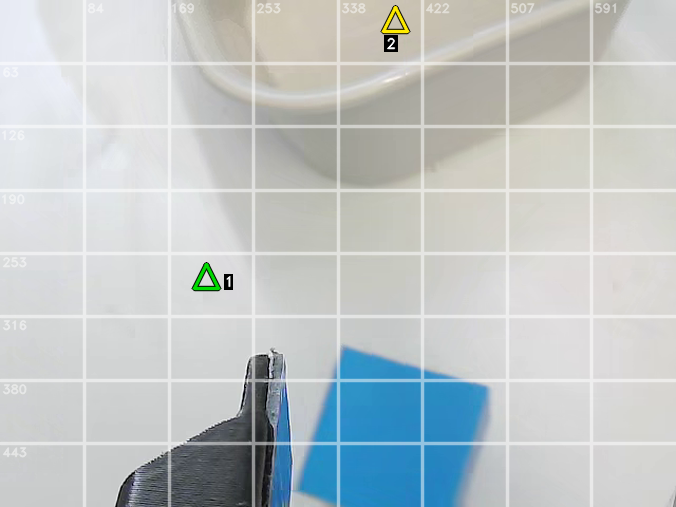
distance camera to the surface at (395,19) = 35.2 centimeters.
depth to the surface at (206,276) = 31.2 centimeters.
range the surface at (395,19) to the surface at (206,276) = 15.9 centimeters.
